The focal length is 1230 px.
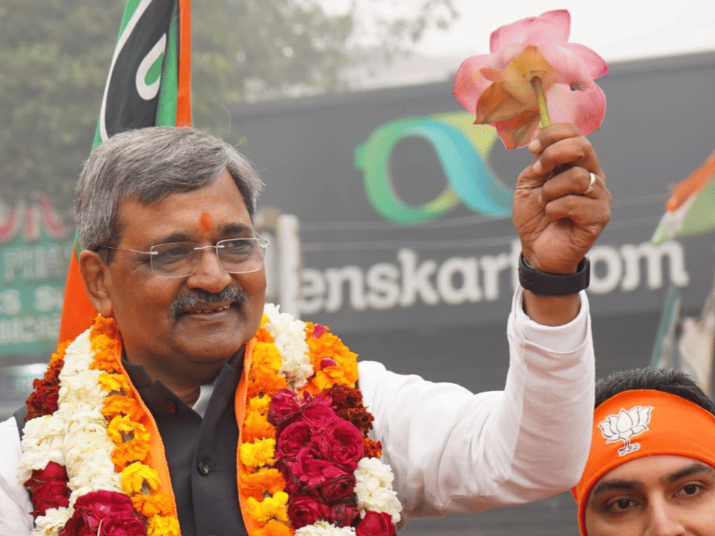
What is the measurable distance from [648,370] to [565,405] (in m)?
1.11

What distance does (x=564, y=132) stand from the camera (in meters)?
1.95

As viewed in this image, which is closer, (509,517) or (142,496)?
(142,496)

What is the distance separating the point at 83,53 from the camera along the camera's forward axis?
1517 cm

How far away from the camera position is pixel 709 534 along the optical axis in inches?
105

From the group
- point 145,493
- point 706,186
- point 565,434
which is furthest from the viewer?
point 706,186

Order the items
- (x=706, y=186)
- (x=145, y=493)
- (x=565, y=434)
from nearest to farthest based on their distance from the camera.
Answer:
(x=565, y=434) < (x=145, y=493) < (x=706, y=186)

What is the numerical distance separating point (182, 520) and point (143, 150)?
77cm

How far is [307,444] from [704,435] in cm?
100

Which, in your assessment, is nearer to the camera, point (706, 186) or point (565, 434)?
point (565, 434)

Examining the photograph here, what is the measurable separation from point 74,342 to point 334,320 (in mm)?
11116

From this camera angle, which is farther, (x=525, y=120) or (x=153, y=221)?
(x=153, y=221)

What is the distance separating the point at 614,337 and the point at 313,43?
24.0 feet

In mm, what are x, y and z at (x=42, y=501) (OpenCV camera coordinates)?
(-628, 465, 2466)

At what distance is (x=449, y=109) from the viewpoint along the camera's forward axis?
44.3ft

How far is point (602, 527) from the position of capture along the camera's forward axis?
2773 millimetres

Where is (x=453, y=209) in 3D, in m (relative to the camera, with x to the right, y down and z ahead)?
(1.05, -0.64, 13.47)

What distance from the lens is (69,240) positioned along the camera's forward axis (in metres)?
16.3

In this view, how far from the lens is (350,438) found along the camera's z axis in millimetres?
2437

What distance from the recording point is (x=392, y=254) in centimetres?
1376

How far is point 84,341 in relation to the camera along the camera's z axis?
282 cm

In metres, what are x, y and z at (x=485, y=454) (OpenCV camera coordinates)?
(0.23, 0.34, 2.23)

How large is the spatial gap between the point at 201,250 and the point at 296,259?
11152 millimetres
